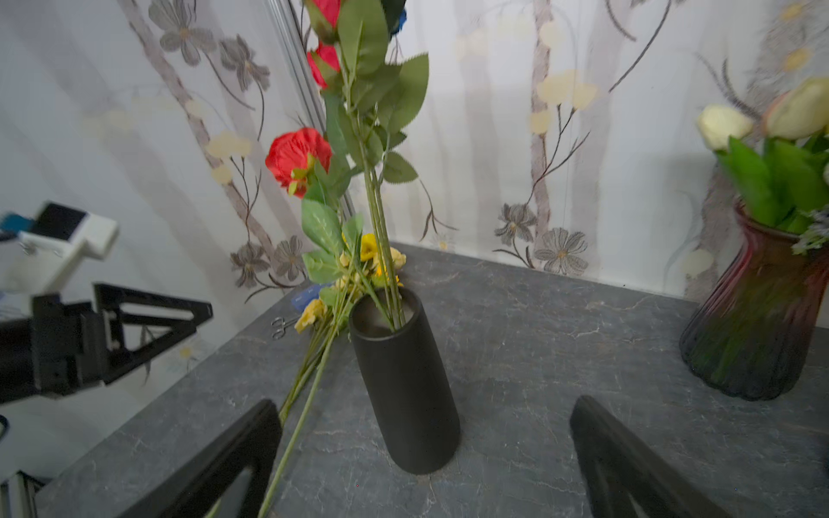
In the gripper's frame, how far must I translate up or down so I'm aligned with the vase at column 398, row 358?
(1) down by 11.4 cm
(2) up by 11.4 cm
1
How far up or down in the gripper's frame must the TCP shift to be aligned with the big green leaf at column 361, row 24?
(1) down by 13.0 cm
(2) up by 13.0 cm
2
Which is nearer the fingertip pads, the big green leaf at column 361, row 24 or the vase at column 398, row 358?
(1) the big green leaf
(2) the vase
2
